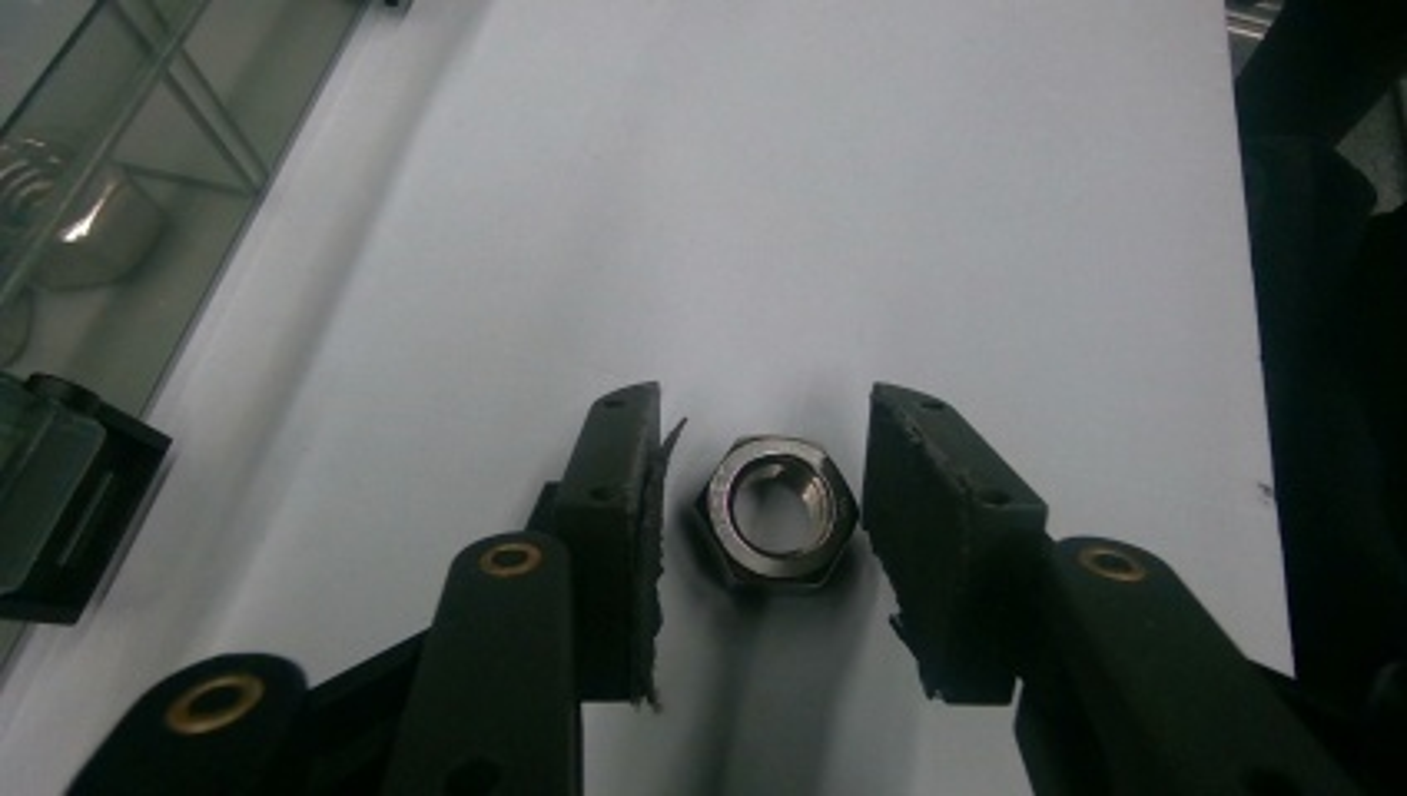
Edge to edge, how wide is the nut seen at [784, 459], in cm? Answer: 2.0 cm
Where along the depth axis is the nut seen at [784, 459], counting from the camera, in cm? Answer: 9.4 cm
